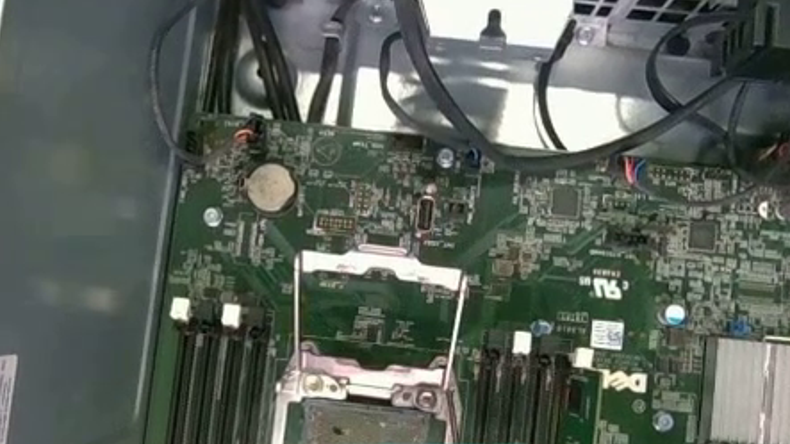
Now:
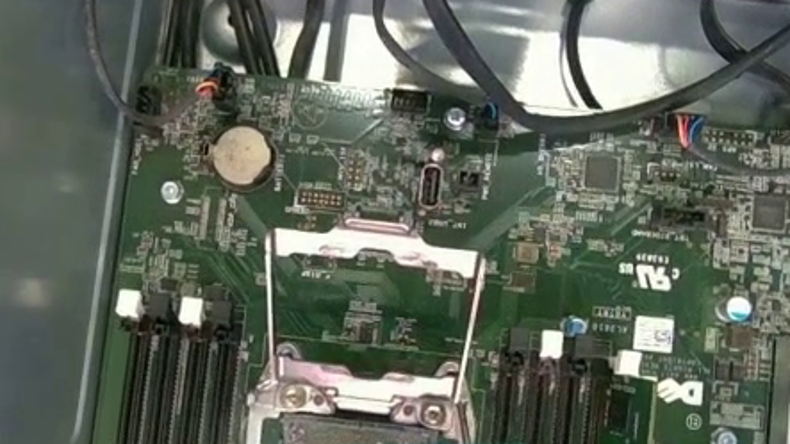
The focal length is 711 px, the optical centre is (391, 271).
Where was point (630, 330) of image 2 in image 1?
[588, 331]
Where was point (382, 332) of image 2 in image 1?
[385, 332]
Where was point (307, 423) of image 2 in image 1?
[324, 406]
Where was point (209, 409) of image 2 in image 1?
[244, 394]
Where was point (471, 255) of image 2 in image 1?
[456, 273]
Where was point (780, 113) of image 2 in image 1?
[715, 151]
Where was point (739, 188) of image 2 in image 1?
[677, 215]
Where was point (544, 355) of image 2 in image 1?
[516, 351]
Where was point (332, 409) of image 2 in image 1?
[344, 395]
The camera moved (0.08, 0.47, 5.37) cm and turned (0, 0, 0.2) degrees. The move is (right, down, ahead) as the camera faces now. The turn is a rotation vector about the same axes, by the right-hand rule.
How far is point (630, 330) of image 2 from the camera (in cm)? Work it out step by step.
Match in image 1: (588, 331)
Lens distortion: small
Without the rotation = (588, 331) rotated by (0, 0, -0.2) degrees = (588, 330)
Shift in x = 588 - 630 = -42 px
Pixels from centre = 588 - 391 = 197 px
Depth = (focal length * move right - pixels from centre * move ahead) / shift = (711 * 0.08 - 197 * 5.37) / (-42) = (56.88 - 1057.89) / (-42) = -1001.01 / (-42) = 23.8 cm
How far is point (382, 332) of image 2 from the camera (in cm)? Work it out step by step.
Match in image 1: (385, 332)
Lens distortion: small
Without the rotation = (385, 332) rotated by (0, 0, -0.2) degrees = (385, 332)
Shift in x = 385 - 382 = 3 px, too small to triangulate
Estimated depth: about 23.9 cm
